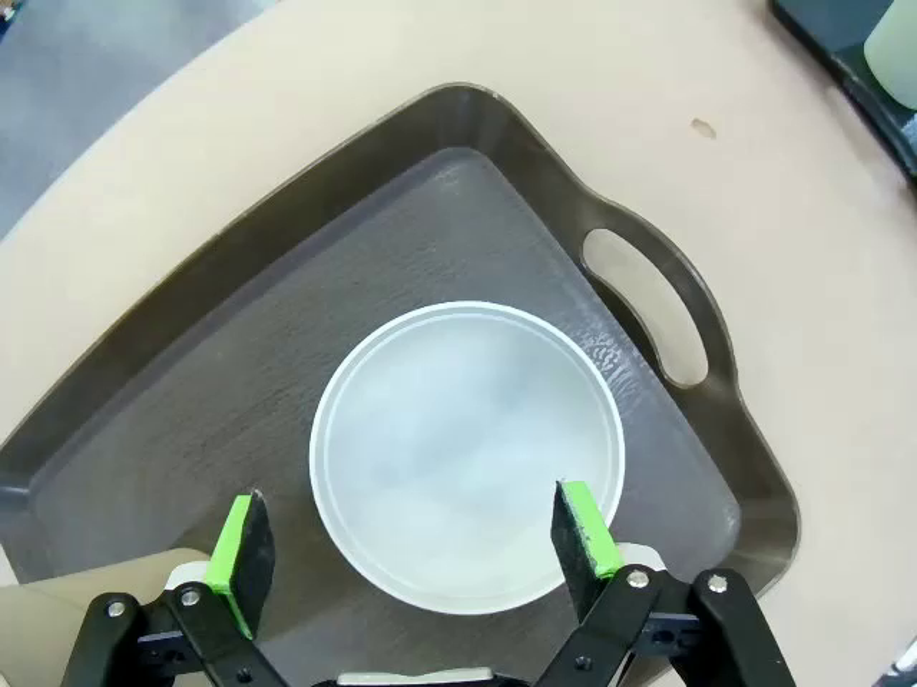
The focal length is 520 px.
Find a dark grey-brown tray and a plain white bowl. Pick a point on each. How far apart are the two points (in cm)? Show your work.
Dark grey-brown tray: pixel (174, 431), depth: about 24.6 cm
Plain white bowl: pixel (467, 452), depth: about 22.5 cm
Offset in the image plane: about 15.2 cm
Depth offset = 24.6 - 22.5 = 2.1 cm
Straight-line distance = sqrt(offset in the image plane^2 + depth offset^2) = sqrt(15.2^2 + 2.1^2) = 15.3 cm
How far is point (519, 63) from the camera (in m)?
0.262
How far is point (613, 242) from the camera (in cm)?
24.3
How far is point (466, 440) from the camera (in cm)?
22.6
